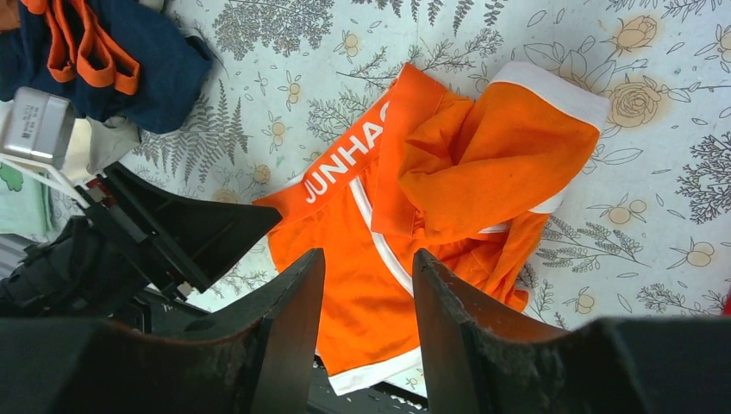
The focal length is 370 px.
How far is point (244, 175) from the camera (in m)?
0.342
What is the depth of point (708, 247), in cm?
21.5
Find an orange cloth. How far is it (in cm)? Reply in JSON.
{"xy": [95, 58], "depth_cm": 33.1}
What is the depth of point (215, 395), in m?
0.054
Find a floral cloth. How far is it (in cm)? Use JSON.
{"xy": [630, 259], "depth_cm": 23.2}
